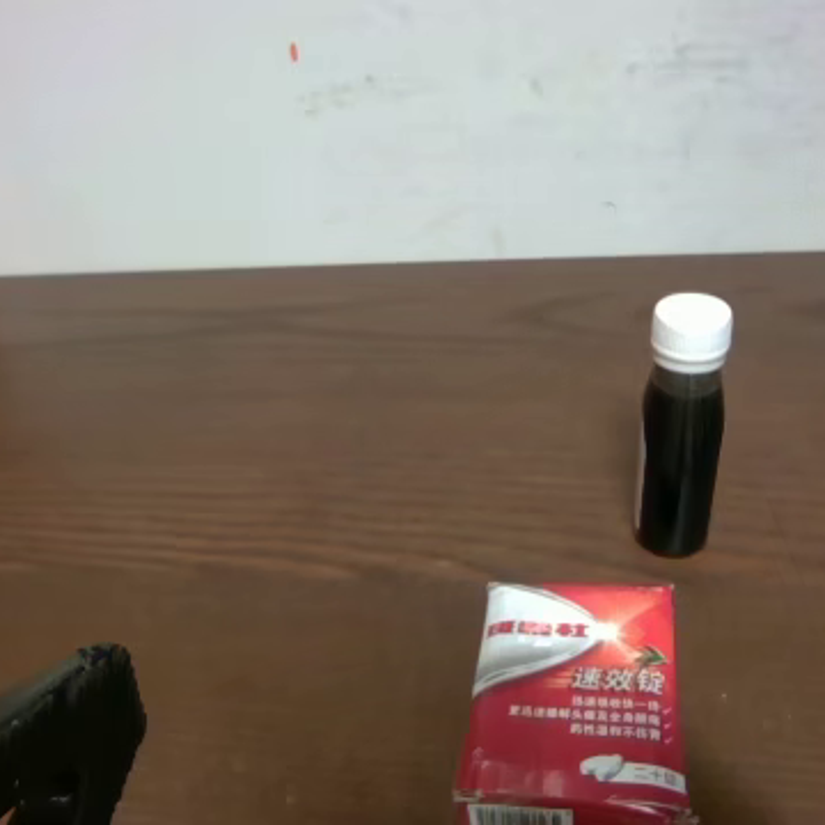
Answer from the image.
What 3D move in camera directions (left/right, up/down, forward/back) takes the white cap @ (690, 317) to the position of the red box @ (574, 743)?
1. left 5.3 cm, then up 12.3 cm, then back 7.7 cm 2. left 5.3 cm, then down 12.3 cm, then back 7.7 cm 3. right 5.3 cm, then up 12.3 cm, then back 7.7 cm 4. right 5.3 cm, then down 12.3 cm, then back 7.7 cm
Answer:
2
Does the bottle have to shift right to be in line with the gripper, which stays put?
1. Yes 2. No
Answer:
2
If the robot picked up the red box @ (574, 743), which way would it have to carry it in the image to reach the bottle, down or up?
1. up 2. down
Answer:
1
For the red box @ (574, 743) to reach the bottle, which depth direction relative to the camera is needed: farther or closer?
1. farther 2. closer
Answer:
1
